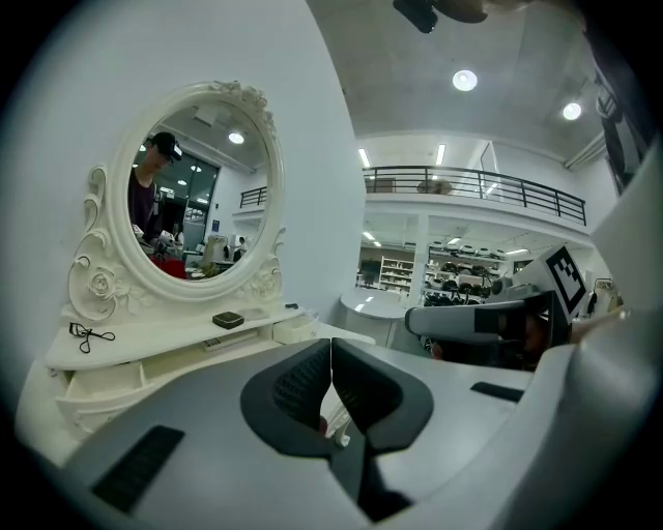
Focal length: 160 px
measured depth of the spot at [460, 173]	10 feet
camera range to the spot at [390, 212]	12 feet
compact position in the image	[229, 320]
